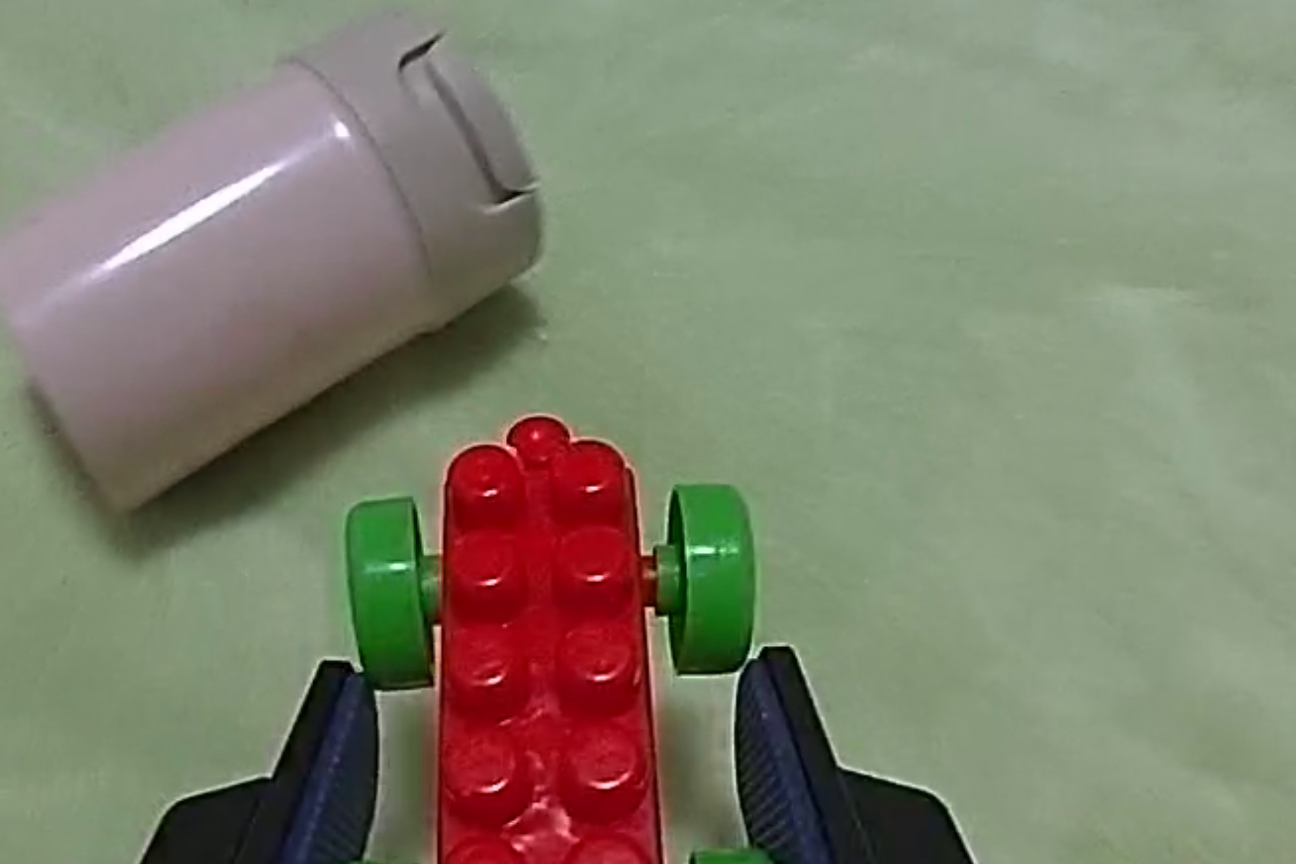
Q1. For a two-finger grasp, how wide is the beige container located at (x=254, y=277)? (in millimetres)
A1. I'd say 43mm.

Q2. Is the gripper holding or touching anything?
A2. The gripper's fingers are on either side of the red toy with green wheels, but it isn't clear that they are gripping it.

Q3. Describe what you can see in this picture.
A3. A red toy made of studded blocks, with green wheels, sits between two dark gripper fingers at the bottom of the view. A glossy, pale pinkish-beige cylindrical container lies at the upper left. Everything is on a plain light green surface.

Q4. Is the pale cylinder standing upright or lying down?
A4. Lying on its side

